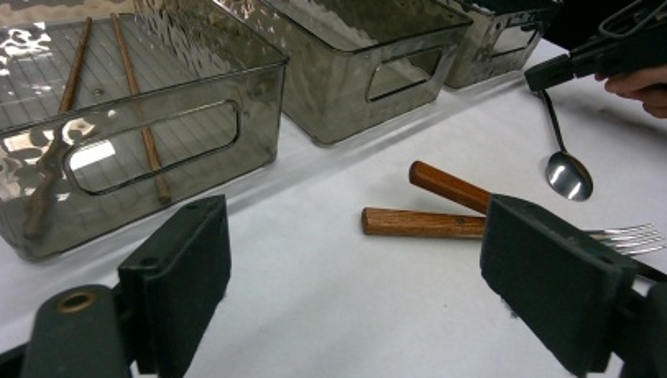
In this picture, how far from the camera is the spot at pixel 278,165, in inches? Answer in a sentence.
The spot at pixel 278,165 sits 9.8 inches from the camera.
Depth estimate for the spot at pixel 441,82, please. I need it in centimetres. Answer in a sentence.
The estimated depth of the spot at pixel 441,82 from the camera is 32.7 centimetres.
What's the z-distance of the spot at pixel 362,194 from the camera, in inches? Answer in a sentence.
From where the picture was taken, the spot at pixel 362,194 is about 9.6 inches away.
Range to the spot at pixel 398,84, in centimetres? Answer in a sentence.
From the viewpoint of this photo, the spot at pixel 398,84 is 35.2 centimetres away.
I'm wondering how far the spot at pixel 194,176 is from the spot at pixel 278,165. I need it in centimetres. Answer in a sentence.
From the spot at pixel 278,165 to the spot at pixel 194,176 it is 6.3 centimetres.
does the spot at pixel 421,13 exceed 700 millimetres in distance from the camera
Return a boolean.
false
